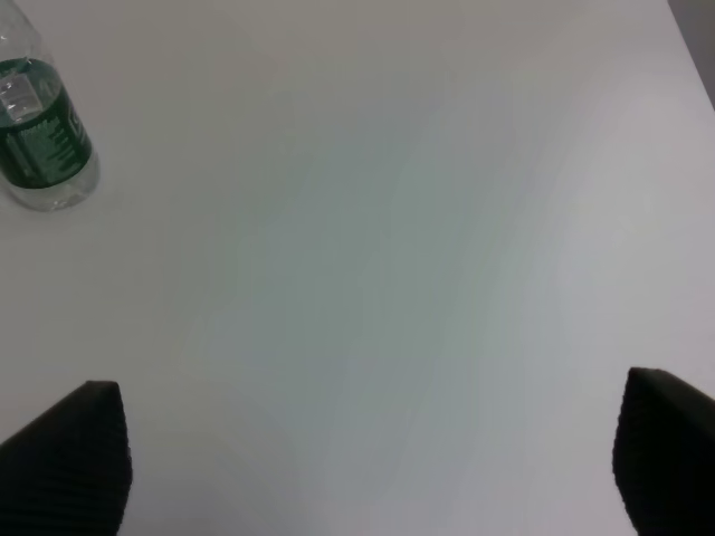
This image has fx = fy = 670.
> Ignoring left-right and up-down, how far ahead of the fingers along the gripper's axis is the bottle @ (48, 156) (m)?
approximately 0.252 m
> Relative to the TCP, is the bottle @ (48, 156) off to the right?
no
